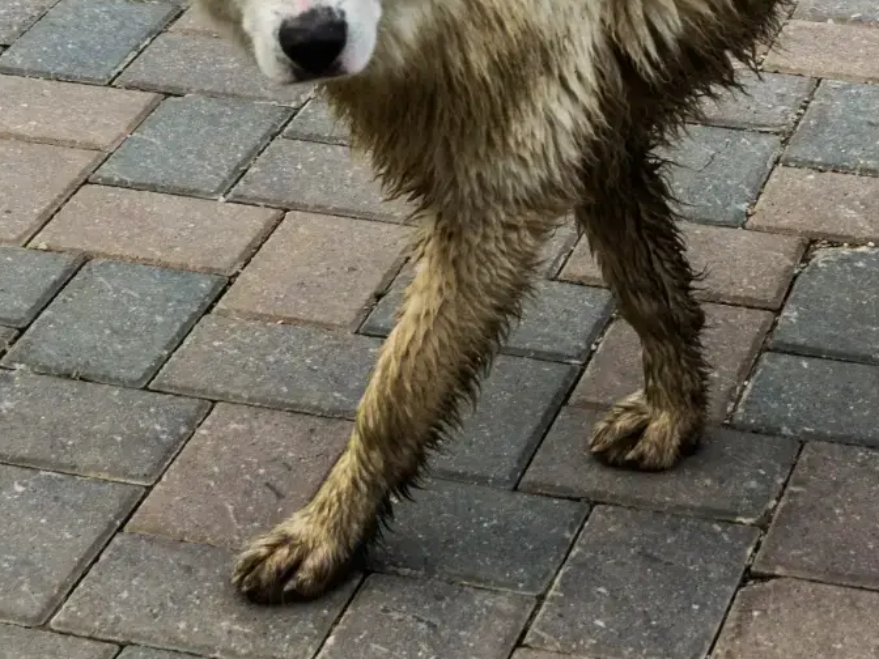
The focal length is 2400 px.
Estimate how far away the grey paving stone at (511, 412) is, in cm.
424.2
